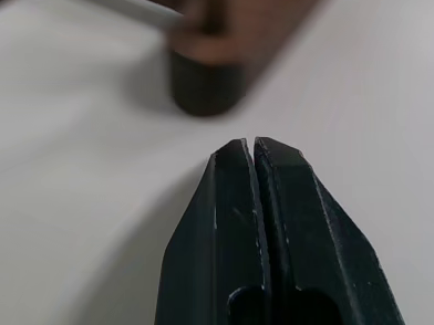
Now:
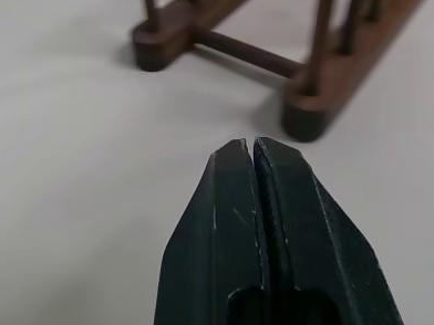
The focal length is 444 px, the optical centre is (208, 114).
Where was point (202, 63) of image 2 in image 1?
out of view
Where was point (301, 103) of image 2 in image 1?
[198, 49]
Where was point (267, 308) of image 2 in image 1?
on the gripper
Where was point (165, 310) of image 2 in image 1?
on the gripper
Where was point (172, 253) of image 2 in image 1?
on the gripper
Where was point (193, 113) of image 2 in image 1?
[24, 76]
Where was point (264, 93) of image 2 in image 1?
[151, 40]
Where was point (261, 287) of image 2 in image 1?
on the gripper
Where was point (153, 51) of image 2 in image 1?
out of view
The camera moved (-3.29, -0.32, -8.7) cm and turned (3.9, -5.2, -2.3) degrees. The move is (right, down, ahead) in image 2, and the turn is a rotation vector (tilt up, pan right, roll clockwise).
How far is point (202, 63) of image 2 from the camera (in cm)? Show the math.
In image 1: out of view, so can't triangulate
Depth ≈ 24.7 cm
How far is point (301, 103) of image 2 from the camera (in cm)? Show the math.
In image 1: (198, 49)
Lens distortion: small
Without the rotation = (198, 49) rotated by (-3.9, 5.2, 2.3) degrees = (240, 80)
Shift in x = 240 - 301 = -61 px
Pixels from centre = 240 - 208 = 32 px
Depth = (focal length × move right - pixels from centre × move ahead) / shift = (444 × (-3.29) - 32 × (-8.7)) / (-61) = (-1460.76 - (-278.4)) / (-61) = -1182.36 / (-61) = 19.4 cm
